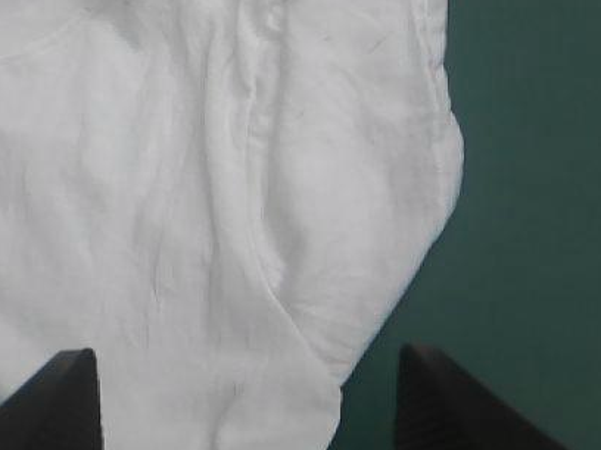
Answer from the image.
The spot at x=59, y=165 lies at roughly 13.3 inches from the camera.
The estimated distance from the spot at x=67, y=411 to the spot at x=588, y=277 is 10.5 inches.
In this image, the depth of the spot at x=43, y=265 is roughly 12.9 inches.
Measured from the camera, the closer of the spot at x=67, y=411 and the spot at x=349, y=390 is the spot at x=67, y=411.
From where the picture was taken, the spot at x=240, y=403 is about 12.3 inches away.
